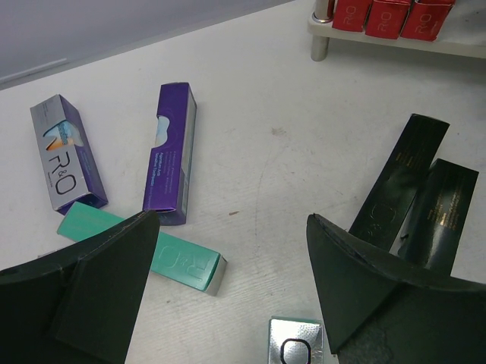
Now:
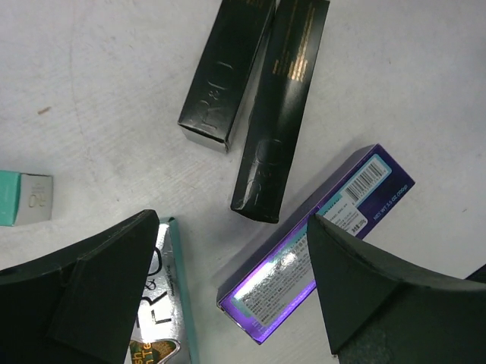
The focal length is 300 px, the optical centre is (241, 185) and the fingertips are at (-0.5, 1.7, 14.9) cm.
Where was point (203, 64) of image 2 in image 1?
[367, 203]
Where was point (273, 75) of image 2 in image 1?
[427, 220]
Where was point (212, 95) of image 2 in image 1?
[373, 227]
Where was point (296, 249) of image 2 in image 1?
out of view
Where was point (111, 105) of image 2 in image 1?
[281, 218]
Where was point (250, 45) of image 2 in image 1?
[408, 195]
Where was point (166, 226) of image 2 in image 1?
[319, 327]
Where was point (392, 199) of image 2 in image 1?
out of view
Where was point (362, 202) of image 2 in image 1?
out of view
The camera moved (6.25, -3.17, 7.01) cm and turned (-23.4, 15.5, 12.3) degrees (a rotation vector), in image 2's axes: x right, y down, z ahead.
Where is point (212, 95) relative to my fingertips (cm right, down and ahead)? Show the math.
Same point in image 1: (373, 227)
Lens distortion: small
With the camera's turn undone = (373, 227) rotated by (23.4, -15.5, -12.3) degrees = (280, 84)
Disparity in x = 280 - 212 = 68 px
Pixels from centre = 280 - 241 = 39 px
Depth = (focal length · move right - pixels from centre · move ahead) / disparity = (300 · 6.25 - 39 · 7.01) / 68 = (1875 - 273.39) / 68 = 1601.61 / 68 = 23.6 cm
Right of the camera = (x - centre x) · depth / focal length = (212 - 241) · 23.6 / 300 = -2.3 cm
Down from the camera = (y - centre y) · depth / focal length = (95 - 185) · 23.6 / 300 = -7.1 cm
From the fingertips = (right, down, depth) - fingertips = (-2.3, -7.1, 23.6) - (-0.5, 1.7, 14.9) = (-1.8, -8.8, 8.7) cm
Is that point where the fingertips would close? no
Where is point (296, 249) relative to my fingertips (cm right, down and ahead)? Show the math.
Same point in image 1: out of view, so can't triangulate
Depth by eye ≈ 23.7 cm
Right of the camera = (x - centre x) · depth / focal length = (296 - 241) · 23.7 / 300 = 4.3 cm
Down from the camera = (y - centre y) · depth / focal length = (249 - 185) · 23.7 / 300 = 5.1 cm
From the fingertips = (right, down, depth) - fingertips = (4.3, 5.1, 23.7) - (-0.5, 1.7, 14.9) = (4.8, 3.4, 8.8) cm
Is that point where the fingertips would close? no
